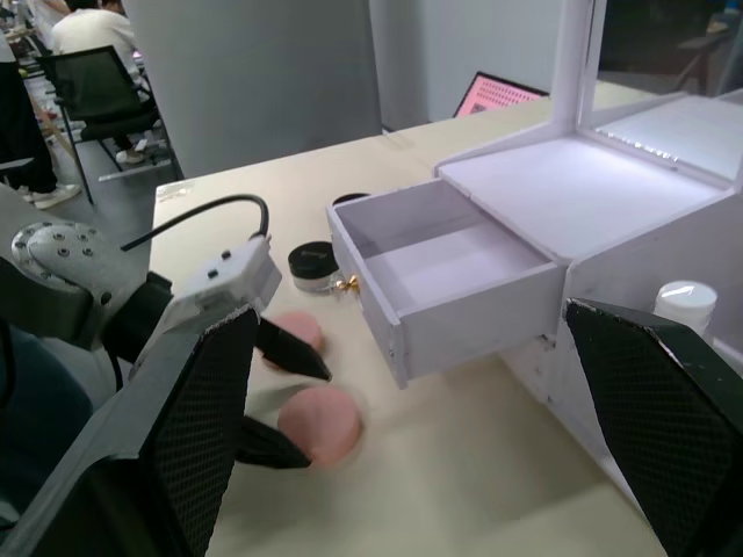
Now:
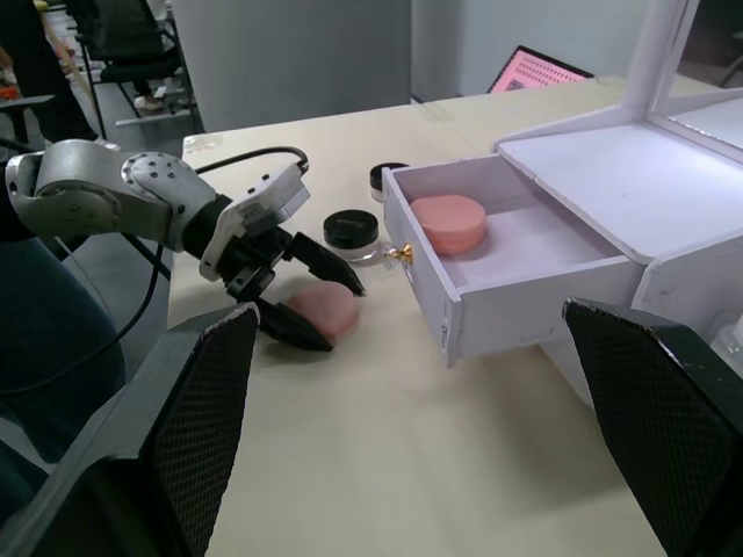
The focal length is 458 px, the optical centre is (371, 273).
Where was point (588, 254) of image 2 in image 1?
[526, 264]
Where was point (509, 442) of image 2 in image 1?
[471, 451]
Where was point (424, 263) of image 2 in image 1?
[367, 292]
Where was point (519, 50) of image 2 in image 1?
[478, 76]
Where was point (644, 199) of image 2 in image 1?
[569, 206]
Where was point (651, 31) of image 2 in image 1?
[565, 54]
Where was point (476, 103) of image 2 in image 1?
[435, 130]
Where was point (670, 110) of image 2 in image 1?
[596, 122]
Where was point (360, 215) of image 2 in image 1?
[322, 246]
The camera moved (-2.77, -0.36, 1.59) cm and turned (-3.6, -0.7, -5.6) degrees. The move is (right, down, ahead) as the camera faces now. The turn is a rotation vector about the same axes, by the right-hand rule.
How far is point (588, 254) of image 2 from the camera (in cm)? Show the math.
Same point in image 1: (526, 264)
Lens distortion: small
With the camera's turn undone = (526, 264) rotated by (3.6, 0.7, 5.6) degrees = (534, 251)
Parallax in x = 534 − 588 = -54 px
Pixels from centre = 534 − 371 = 163 px
Depth = (focal length × move right − pixels from centre × move ahead) / parallax = (458 × (-2.77) − 163 × 1.59) / (-54) = (-1268.66 − 259.17) / (-54) = -1527.83 / (-54) = 28.3 cm
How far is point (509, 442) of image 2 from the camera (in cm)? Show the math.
Same point in image 1: (471, 451)
Lens distortion: small
With the camera's turn undone = (471, 451) rotated by (3.6, 0.7, 5.6) degrees = (458, 428)
Parallax in x = 458 − 509 = -51 px
Pixels from centre = 458 − 371 = 87 px
Depth = (focal length × move right − pixels from centre × move ahead) / parallax = (458 × (-2.77) − 87 × 1.59) / (-51) = (-1268.66 − 138.33) / (-51) = -1406.99 / (-51) = 27.6 cm
